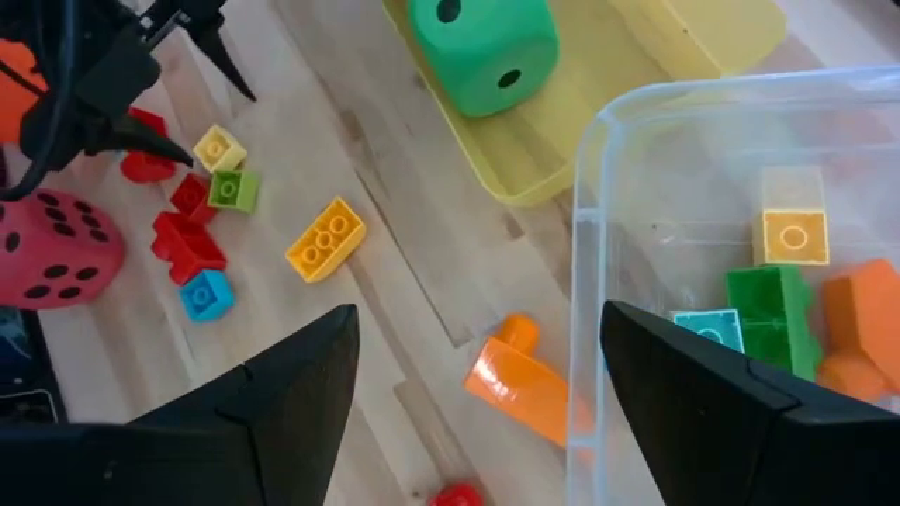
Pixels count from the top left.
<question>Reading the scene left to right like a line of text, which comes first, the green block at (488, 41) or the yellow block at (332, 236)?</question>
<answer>the yellow block</answer>
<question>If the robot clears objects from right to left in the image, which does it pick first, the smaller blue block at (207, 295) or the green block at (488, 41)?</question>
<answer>the green block</answer>
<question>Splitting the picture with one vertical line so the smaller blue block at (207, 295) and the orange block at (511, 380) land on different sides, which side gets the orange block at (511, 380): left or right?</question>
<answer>right</answer>
